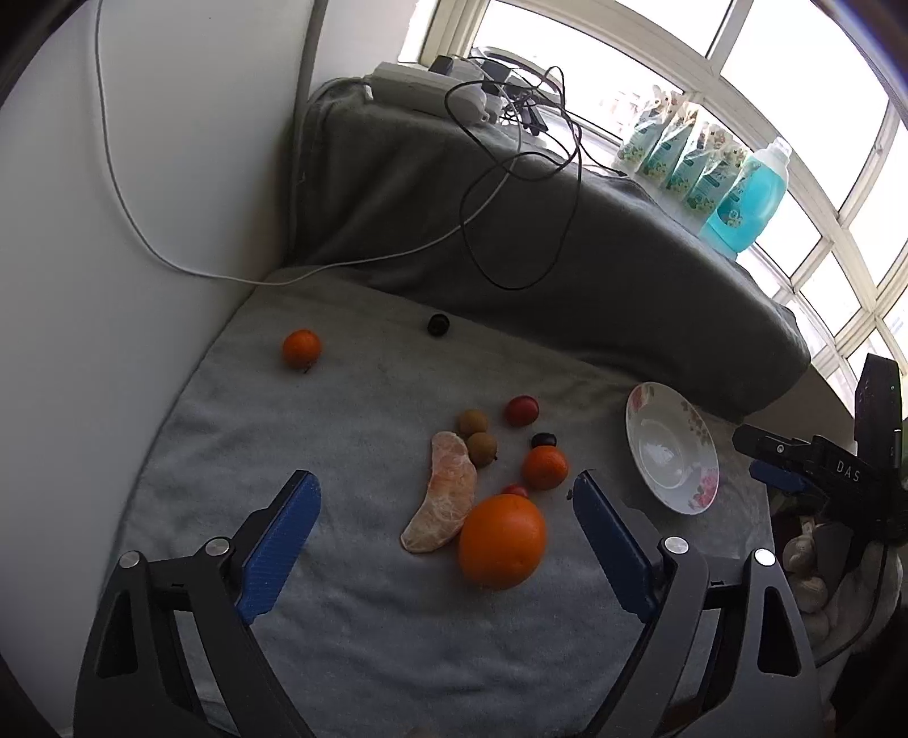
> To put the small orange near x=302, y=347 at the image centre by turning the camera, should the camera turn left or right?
left
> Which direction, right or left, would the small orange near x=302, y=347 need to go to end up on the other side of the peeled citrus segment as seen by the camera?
right
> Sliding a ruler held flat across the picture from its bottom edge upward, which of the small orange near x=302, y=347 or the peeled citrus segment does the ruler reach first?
the peeled citrus segment
